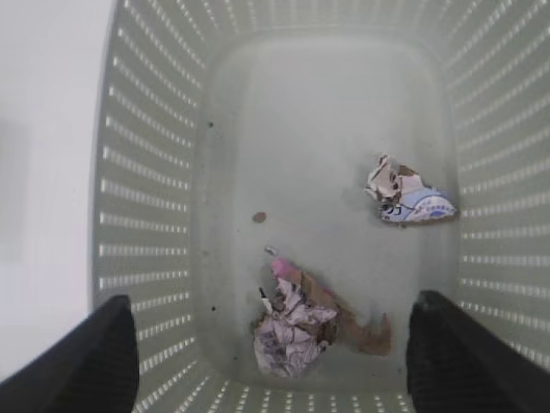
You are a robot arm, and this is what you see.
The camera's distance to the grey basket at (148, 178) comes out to 0.209 m.
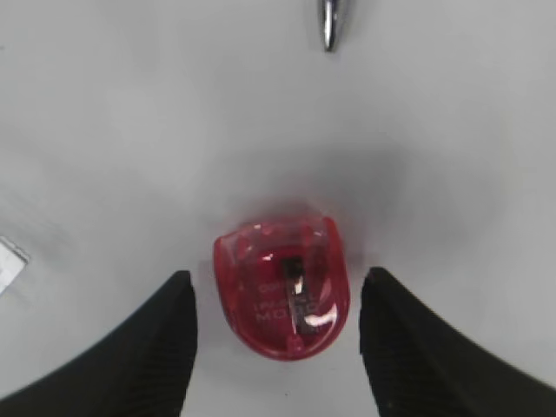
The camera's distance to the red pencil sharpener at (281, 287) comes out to 0.119 m.
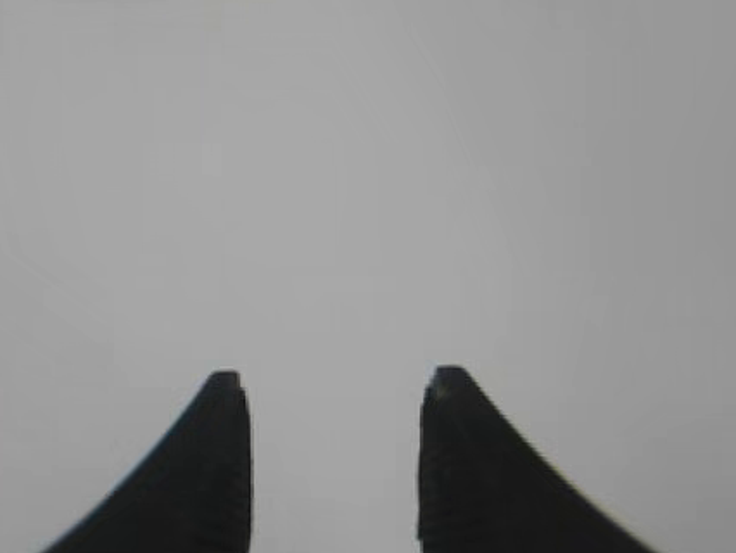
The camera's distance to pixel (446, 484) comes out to 0.099 m.
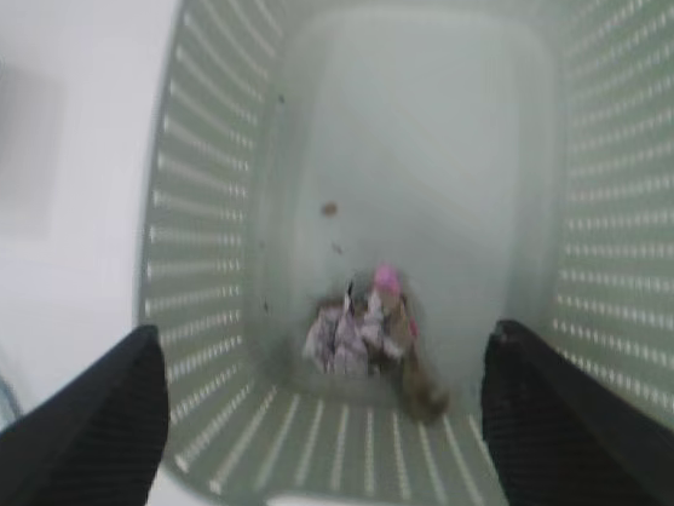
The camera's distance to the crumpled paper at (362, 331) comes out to 0.240 m.
